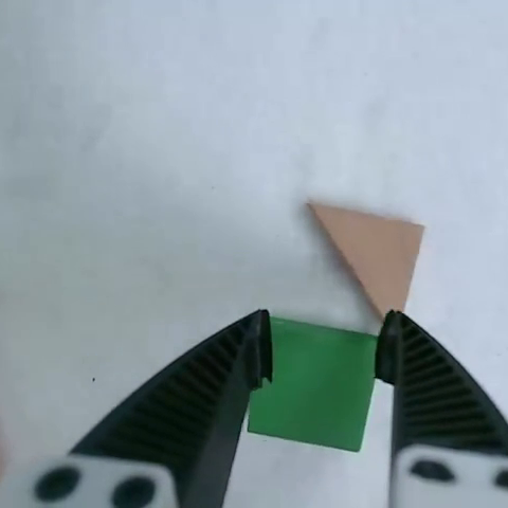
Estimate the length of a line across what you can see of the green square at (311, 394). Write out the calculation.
Physical size ≈ 3.8 cm
Opposite edges: (302, 443), (324, 326)
Size in pixels = √((324 − 302)² + (443 − 326)²) = 119 px
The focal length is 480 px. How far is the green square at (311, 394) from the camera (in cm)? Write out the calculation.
Distance from the camera = focal length × physical size / size in pixels = 480 × 3.8 / 119 = 15.3 cm
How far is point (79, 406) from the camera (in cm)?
15.6
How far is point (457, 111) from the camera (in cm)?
13.6
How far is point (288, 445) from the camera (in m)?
0.157
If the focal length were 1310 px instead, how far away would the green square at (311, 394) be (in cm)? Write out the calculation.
Distance from the camera = focal length × physical size / size in pixels = 1310 × 3.8 / 119 = 41.8 cm
